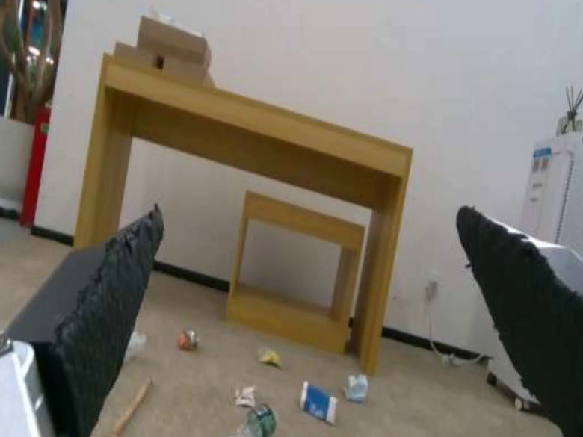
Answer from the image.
Say the depth of point (78,7).
Somewhere near 210 centimetres.
Say the depth of point (457,169).
Somewhere near 229 centimetres.
Say the depth of point (187,412).
Somewhere near 98 centimetres.
Say the depth of point (190,363).
Somewhere near 124 centimetres.
Say the depth of point (189,259).
Somewhere near 219 centimetres.
Say the depth of point (329,267).
Somewhere near 225 centimetres.
Quick one: depth of point (19,153)?
Somewhere near 226 centimetres.
